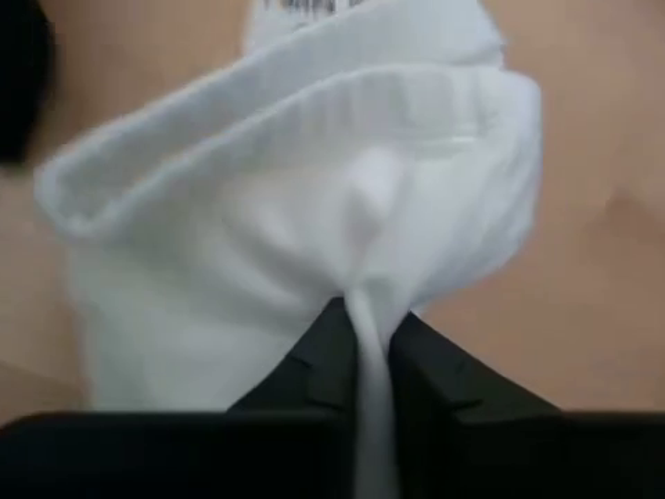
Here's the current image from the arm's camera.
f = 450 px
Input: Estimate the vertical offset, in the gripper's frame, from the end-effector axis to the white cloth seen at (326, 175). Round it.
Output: The gripper should go 0.03 m up.
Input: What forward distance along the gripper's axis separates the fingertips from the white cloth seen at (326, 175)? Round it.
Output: The white cloth seen at (326, 175): 0.04 m.
